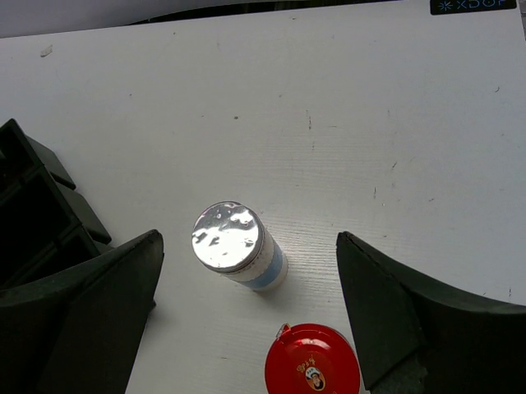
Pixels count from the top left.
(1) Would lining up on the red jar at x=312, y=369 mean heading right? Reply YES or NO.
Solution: YES.
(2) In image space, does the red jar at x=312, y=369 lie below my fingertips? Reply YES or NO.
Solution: YES.
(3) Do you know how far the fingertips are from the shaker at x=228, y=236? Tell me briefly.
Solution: approx 0.108 meters
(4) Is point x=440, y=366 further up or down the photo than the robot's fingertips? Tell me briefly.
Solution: In the photo, point x=440, y=366 appears further down.
